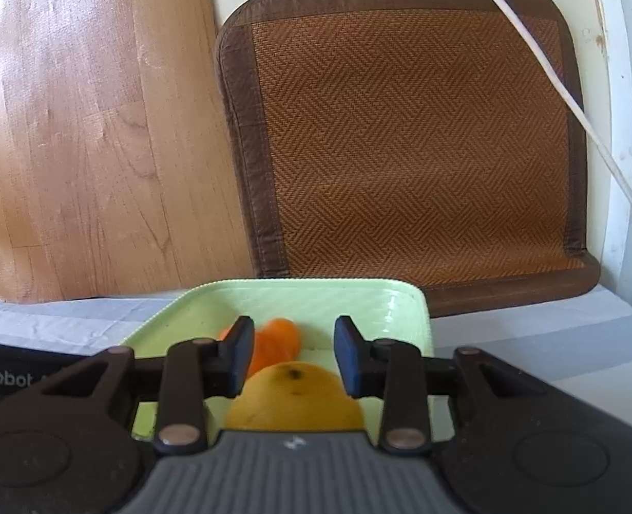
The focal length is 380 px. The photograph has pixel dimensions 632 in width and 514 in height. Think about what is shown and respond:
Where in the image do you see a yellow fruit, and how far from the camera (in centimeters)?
[296,396], 14.6 centimeters

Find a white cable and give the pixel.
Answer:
(544, 63)

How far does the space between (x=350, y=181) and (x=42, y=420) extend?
13.02 inches

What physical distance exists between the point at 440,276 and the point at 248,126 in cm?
23.7

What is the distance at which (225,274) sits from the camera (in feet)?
1.352

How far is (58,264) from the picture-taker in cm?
41.3

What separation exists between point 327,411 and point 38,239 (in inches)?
17.90

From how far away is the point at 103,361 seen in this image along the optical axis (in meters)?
0.078

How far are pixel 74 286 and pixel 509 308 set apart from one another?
0.494 m

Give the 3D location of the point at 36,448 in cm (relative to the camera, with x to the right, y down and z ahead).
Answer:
(-4.4, 3.2, 4.3)

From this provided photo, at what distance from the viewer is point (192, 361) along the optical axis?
8.4 centimetres

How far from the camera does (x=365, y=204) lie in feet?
1.186

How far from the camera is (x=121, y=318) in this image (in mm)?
369

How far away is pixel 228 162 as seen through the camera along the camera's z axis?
0.366 meters

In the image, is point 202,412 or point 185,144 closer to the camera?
point 202,412

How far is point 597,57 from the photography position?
0.310m

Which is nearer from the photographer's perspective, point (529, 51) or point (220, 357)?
point (220, 357)

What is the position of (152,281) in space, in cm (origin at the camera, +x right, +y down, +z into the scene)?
(-19.1, 3.0, 42.0)

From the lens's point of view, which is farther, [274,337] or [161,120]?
[161,120]
